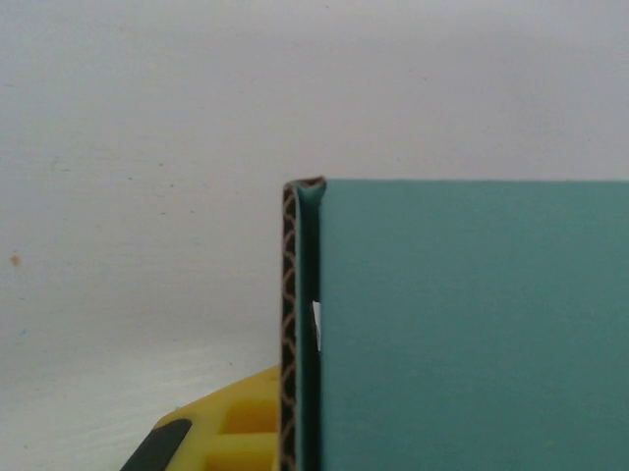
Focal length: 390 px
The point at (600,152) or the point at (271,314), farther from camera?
The point at (600,152)
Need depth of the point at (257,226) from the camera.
Approximately 165 mm
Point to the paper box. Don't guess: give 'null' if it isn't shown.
(471,334)
